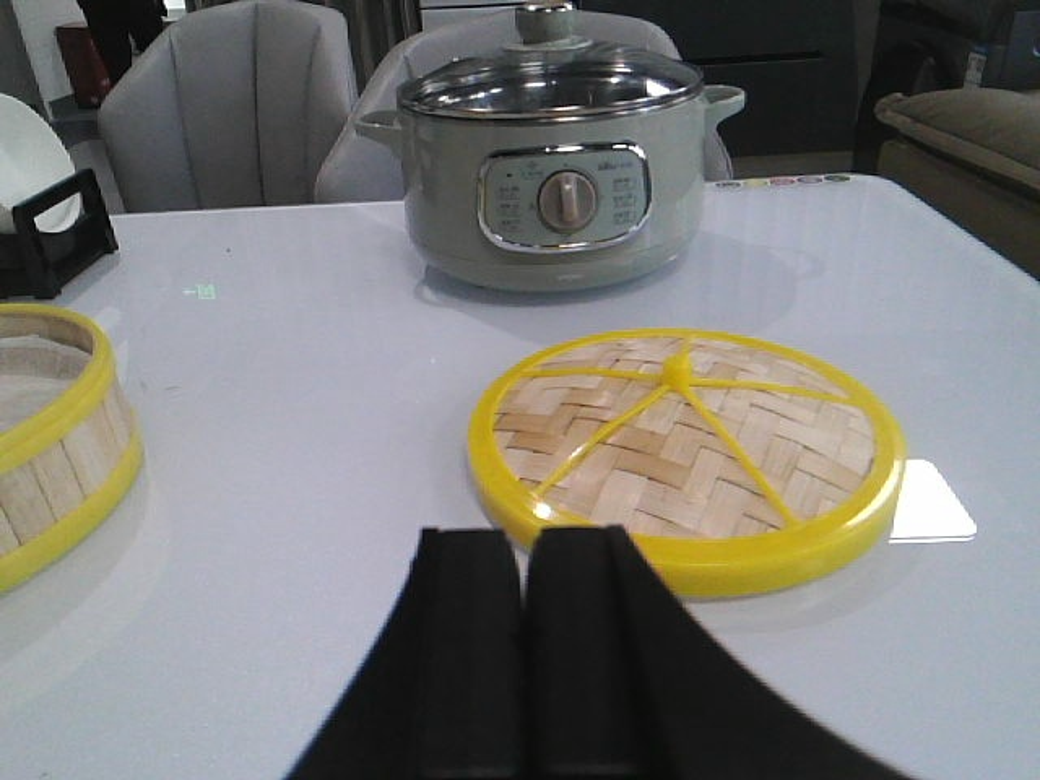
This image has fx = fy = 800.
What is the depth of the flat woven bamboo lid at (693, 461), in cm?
39.0
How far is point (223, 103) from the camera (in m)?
1.46
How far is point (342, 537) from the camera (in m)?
0.39
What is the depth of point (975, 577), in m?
0.34
